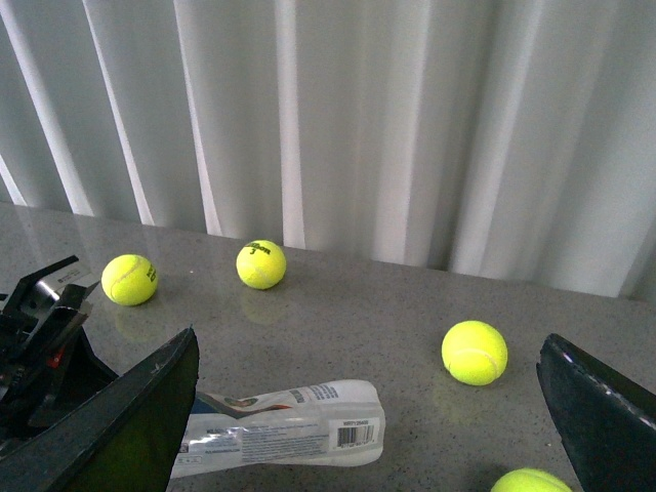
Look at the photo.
Please report the distance between the lens and the spot at pixel (440, 394).
43.6 cm
how far is the spot at pixel (581, 48) from the barcode @ (356, 436) in real life
48.5 cm
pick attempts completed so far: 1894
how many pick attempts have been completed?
1894 pick attempts
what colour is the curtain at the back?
the curtain is grey.
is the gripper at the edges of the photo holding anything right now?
no, there's nothing held between its black fingers.
The barcode @ (356, 436) further away than the spot at pixel (159, 248)?
No
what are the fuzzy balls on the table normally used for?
playing tennis
